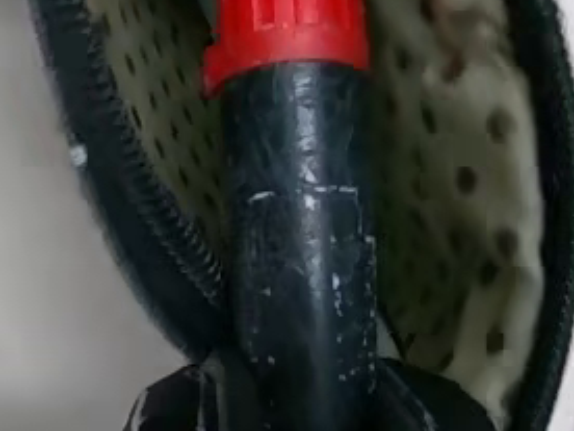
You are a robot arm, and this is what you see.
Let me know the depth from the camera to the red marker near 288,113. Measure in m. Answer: I'd say 0.092 metres.
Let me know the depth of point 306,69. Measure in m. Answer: I'd say 0.092 metres.
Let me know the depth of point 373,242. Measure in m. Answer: I'd say 0.094 metres.
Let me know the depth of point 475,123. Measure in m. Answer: I'd say 0.100 metres.
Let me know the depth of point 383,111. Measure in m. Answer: I'd say 0.105 metres.
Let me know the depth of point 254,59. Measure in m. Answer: I'd say 0.093 metres.
